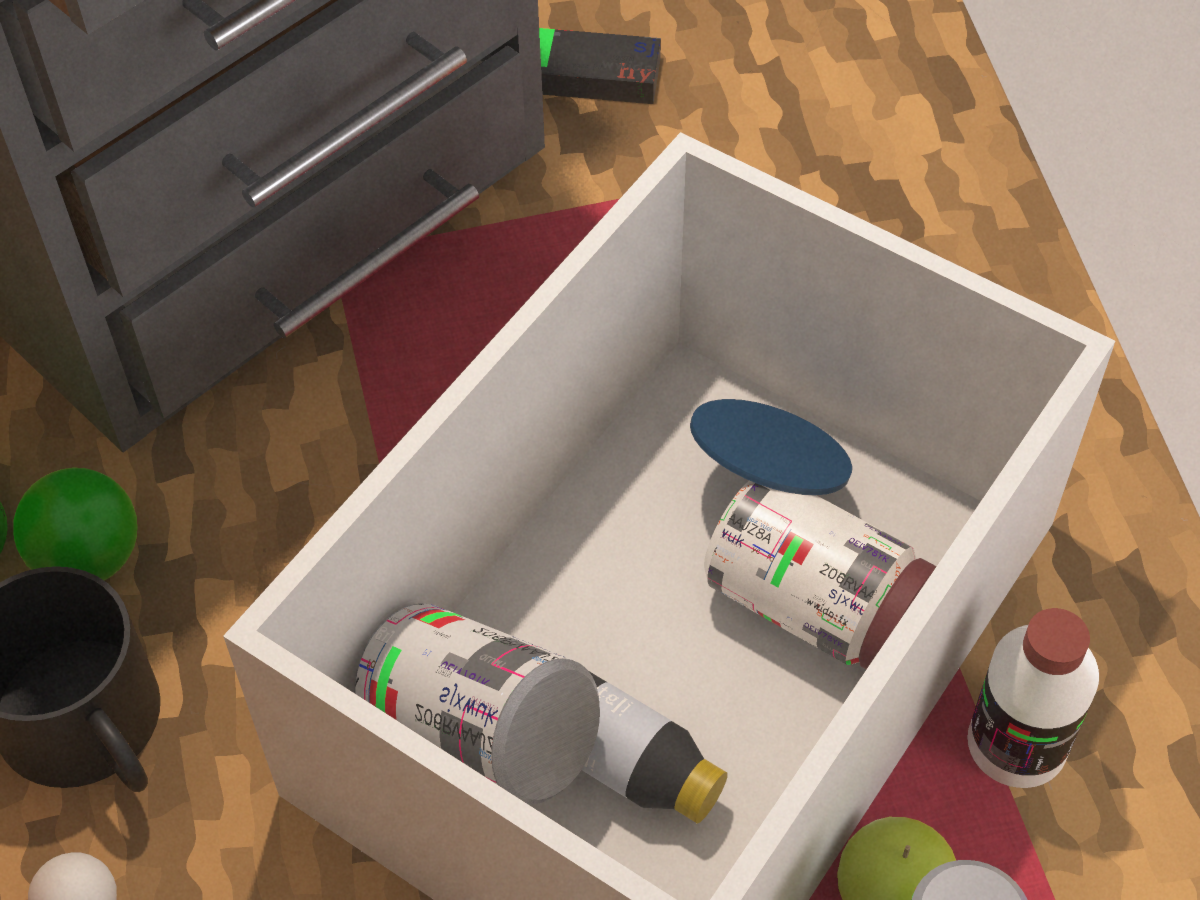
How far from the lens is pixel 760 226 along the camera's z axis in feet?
3.39

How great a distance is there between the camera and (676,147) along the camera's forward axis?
3.373ft

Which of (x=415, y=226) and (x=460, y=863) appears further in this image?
(x=415, y=226)

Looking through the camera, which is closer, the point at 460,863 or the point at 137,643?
the point at 460,863

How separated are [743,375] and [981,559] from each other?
0.27 metres

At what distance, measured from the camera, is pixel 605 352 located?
3.495 feet

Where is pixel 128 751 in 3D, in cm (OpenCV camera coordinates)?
(-23.5, 15.0, 94.3)

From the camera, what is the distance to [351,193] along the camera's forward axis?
111.7 centimetres

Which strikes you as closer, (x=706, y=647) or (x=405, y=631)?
(x=405, y=631)

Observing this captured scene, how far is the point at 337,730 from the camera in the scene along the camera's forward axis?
0.86m

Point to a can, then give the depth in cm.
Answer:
(483,698), 90.5 cm

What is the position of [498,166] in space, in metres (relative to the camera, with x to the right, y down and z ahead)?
(-0.065, -0.182, 1.214)

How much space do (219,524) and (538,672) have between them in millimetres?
275

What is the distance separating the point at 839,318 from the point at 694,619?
0.19 m

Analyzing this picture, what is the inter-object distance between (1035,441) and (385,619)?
34.0 cm

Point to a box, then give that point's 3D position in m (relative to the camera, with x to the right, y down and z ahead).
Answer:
(599, 65), at (0.000, -0.260, 1.278)

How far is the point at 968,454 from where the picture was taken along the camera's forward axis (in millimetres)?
1069

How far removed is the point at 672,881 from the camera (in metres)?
0.96

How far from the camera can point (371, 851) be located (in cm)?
96.6
